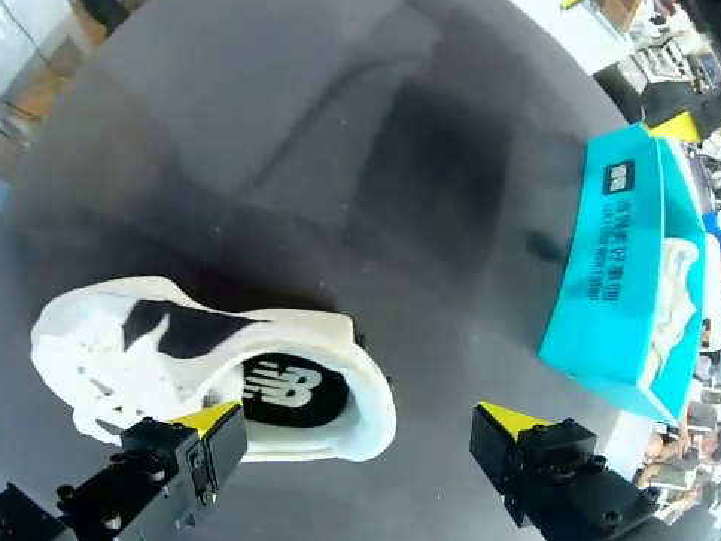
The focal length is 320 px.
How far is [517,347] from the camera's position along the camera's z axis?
1.026ft

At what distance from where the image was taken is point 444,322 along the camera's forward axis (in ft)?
0.943

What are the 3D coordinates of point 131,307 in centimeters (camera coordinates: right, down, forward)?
(-14.9, 2.1, 16.4)

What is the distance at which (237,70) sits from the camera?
245 mm

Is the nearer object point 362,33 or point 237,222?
point 237,222

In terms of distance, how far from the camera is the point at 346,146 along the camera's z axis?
0.889 feet

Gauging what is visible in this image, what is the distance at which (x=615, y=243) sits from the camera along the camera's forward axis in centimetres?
27.6

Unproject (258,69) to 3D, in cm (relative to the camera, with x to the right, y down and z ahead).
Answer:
(-9.9, -20.0, 25.1)

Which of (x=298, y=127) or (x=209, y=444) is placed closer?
(x=209, y=444)

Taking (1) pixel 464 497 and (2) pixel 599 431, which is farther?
(2) pixel 599 431

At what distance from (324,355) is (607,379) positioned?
27.5 centimetres

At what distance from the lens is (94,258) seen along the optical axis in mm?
202

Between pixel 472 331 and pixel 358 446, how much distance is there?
0.623 ft

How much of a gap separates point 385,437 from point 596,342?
257 millimetres

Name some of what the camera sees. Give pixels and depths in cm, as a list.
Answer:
- dark insole (286, 394): 20.1 cm

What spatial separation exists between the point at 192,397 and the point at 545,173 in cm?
43.2

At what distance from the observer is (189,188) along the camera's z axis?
231 mm

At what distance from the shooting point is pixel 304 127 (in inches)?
10.28
